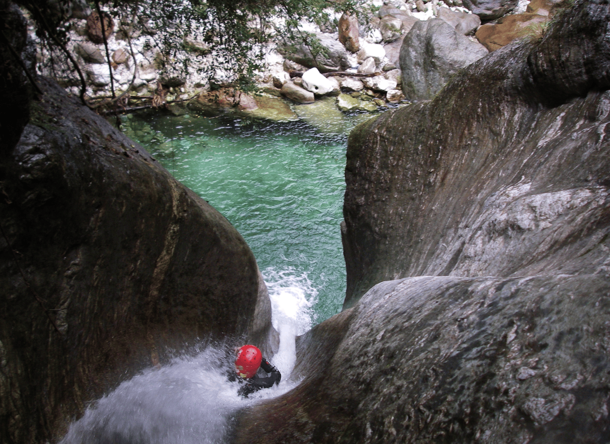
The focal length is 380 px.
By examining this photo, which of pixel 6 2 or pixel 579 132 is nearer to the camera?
pixel 6 2

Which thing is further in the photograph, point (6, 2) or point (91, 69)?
point (91, 69)

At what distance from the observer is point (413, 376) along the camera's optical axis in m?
2.24

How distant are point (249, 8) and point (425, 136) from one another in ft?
11.1

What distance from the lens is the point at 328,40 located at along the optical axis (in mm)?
18328

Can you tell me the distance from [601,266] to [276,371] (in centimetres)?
380

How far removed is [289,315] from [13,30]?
6201 mm

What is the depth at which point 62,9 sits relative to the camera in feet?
10.8

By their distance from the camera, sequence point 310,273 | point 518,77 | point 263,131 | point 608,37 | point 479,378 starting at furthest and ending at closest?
1. point 263,131
2. point 310,273
3. point 518,77
4. point 608,37
5. point 479,378

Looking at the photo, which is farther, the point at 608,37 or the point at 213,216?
the point at 213,216

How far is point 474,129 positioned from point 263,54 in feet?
13.0

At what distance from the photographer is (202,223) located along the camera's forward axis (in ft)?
14.9

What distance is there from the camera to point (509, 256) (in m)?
3.13

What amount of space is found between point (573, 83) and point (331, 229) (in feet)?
21.3

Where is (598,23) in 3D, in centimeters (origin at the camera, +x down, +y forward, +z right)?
(-181, 349, 269)

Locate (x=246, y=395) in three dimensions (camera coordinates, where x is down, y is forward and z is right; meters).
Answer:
(2.08, 4.56, -0.70)

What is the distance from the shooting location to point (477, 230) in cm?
361

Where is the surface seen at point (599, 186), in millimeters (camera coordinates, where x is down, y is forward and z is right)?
(-266, 2846, 2199)

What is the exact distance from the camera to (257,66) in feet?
22.2

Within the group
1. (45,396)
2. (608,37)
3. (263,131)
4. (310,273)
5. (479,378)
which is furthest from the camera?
(263,131)

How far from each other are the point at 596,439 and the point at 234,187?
33.7ft

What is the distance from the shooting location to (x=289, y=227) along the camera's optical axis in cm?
972

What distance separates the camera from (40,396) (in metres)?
2.58
